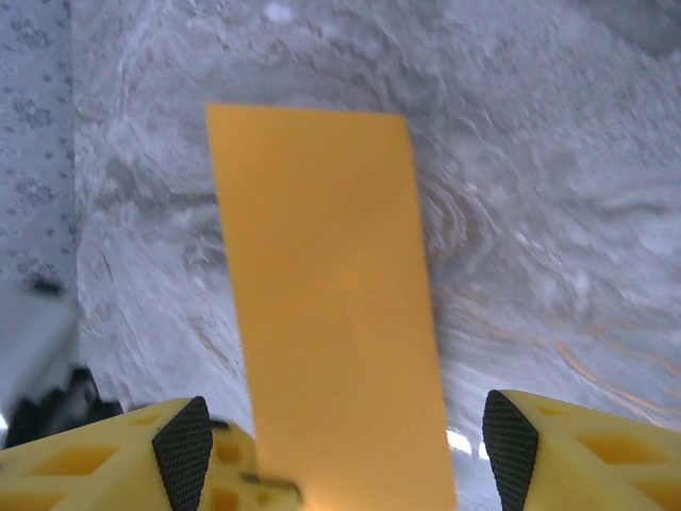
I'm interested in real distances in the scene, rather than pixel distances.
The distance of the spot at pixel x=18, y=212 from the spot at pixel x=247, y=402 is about 19.4 in.
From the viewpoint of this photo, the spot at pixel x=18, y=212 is 22.8 in away.
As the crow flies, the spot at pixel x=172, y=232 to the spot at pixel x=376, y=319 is 11.2 in.
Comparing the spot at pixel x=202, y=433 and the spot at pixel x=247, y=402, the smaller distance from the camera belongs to the spot at pixel x=202, y=433.
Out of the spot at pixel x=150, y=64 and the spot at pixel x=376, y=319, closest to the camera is the spot at pixel x=376, y=319.
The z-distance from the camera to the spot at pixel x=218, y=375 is 13.9 in.
